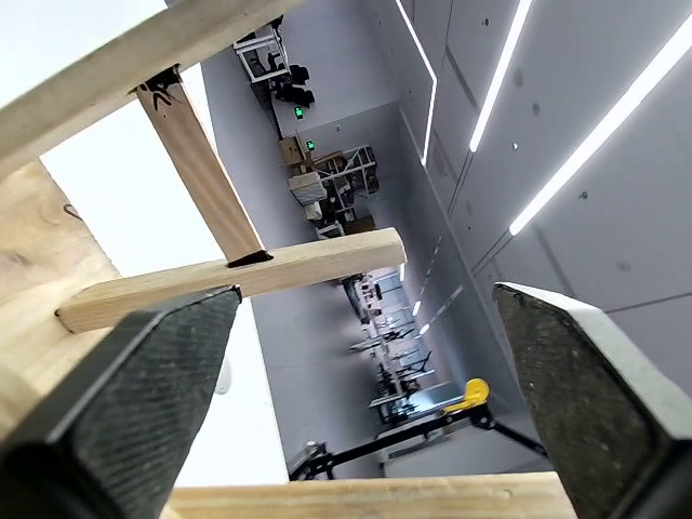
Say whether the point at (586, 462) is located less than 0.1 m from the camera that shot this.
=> Yes
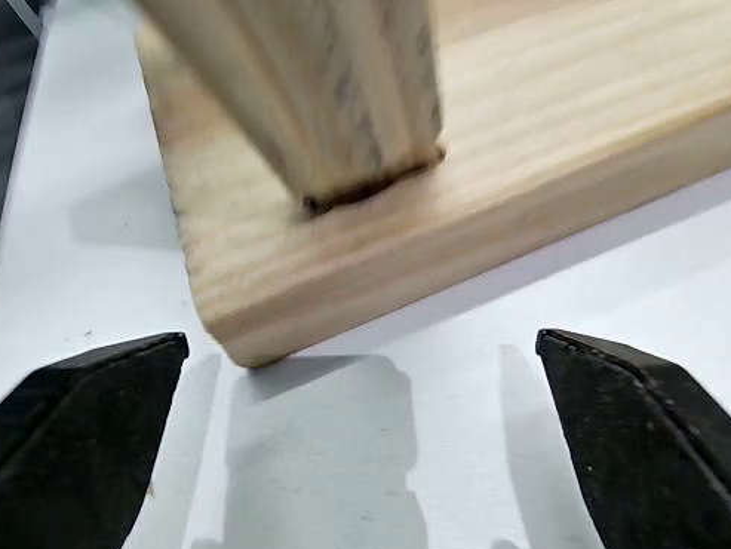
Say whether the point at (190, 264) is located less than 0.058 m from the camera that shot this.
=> No
